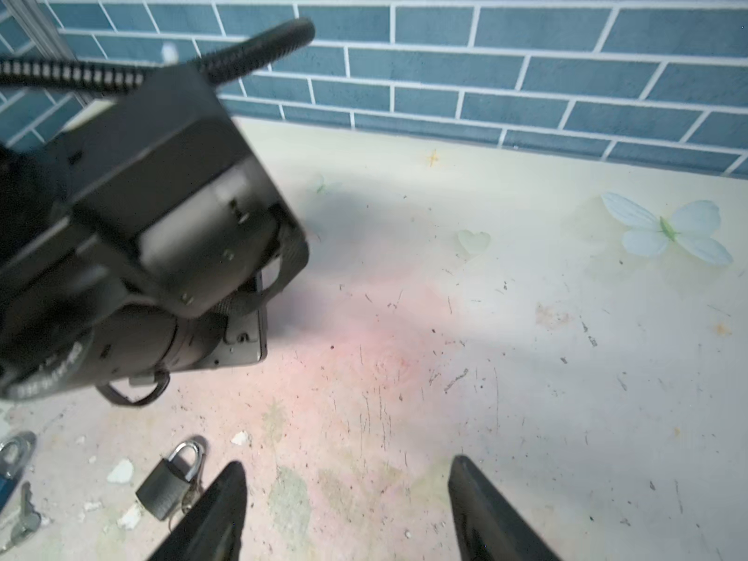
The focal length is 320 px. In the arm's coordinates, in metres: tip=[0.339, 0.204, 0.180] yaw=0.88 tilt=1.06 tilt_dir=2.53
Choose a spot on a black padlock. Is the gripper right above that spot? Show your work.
Black padlock: at (165, 485)
Where the gripper would land: (371, 501)
Error right in the picture: about -0.157 m
Error up in the picture: about 0.011 m
Picture right, in the arm's axes = (cos(yaw), sin(yaw)) = (cos(0.88), sin(0.88)) = (0.637, 0.771)
Picture up, in the arm's axes = (-sin(yaw), cos(yaw)) = (-0.771, 0.637)
Move = error right * picture right + error up * picture up = -0.157 * (0.637, 0.771) + 0.011 * (-0.771, 0.637) = (-0.108, -0.114) m
Goal = tip + move = (0.339, 0.204) + (-0.108, -0.114) = (0.231, 0.090) m
Length of the move = sqrt((-0.108)^2 + (-0.114)^2) = 0.157 m
Lined up (within 0.02 m)? 0.157 >= 0.02, so no
